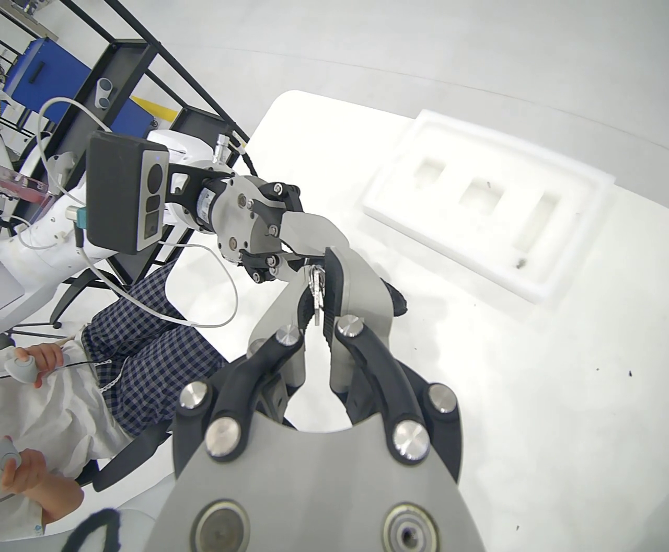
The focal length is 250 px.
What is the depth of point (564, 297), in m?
0.339
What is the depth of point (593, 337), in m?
0.317
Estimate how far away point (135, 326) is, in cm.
69.4
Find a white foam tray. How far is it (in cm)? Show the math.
Location: (505, 206)
Opposite edges: (394, 150), (583, 244)
Size in pixels = sqrt((583 - 394)^2 + (244 - 150)^2) = 211 px
Real size ≈ 32.3 cm
Distance from the camera = focal length * real size / size in pixels = 250 * 32.3 / 211 = 38.3 cm
